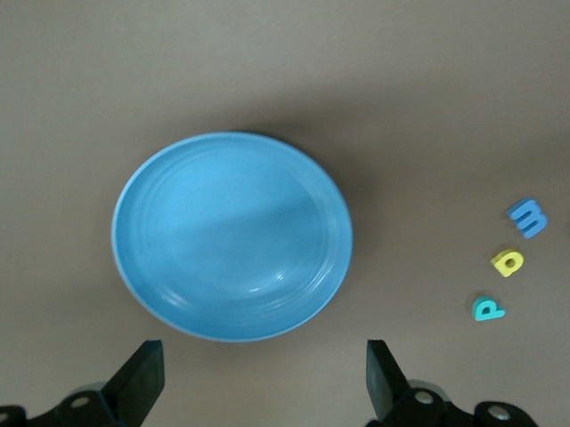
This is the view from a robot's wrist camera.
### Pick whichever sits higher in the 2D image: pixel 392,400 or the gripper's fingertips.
the gripper's fingertips

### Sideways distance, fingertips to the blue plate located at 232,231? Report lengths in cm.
left 3.8

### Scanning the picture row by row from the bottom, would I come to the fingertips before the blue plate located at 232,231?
yes

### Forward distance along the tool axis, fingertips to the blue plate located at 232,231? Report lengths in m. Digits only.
0.141

